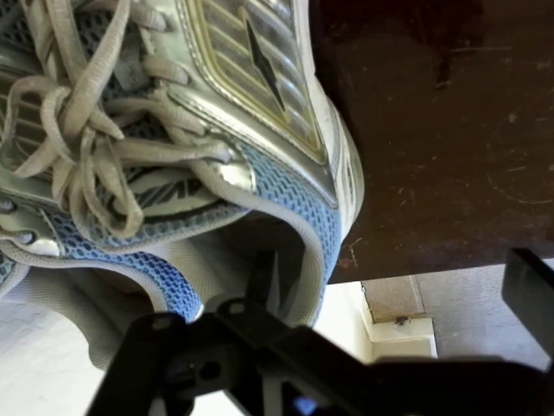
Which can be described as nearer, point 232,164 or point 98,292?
point 232,164

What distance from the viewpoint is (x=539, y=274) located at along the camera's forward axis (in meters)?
0.129

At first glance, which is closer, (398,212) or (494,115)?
(494,115)

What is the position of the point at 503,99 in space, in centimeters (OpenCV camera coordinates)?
(11.6, -5.6, 20.8)

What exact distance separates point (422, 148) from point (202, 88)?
14.3 cm

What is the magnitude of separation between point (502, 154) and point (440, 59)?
68 mm

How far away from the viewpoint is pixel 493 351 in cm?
163.3

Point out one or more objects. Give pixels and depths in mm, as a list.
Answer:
- sneaker [288,173]: 152 mm

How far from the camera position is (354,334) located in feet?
4.298

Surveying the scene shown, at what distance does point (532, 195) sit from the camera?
0.240 m

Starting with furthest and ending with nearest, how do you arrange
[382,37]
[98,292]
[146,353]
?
[98,292], [382,37], [146,353]

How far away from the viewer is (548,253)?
264mm

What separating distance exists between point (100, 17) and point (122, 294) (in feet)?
0.559

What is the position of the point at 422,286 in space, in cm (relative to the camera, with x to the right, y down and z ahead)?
(50.9, 27.3, 143.9)

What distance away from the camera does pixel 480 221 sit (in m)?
0.257

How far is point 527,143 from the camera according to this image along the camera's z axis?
0.220 m

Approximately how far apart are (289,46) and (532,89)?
13.1 centimetres

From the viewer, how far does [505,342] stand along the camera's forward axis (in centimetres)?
158.9
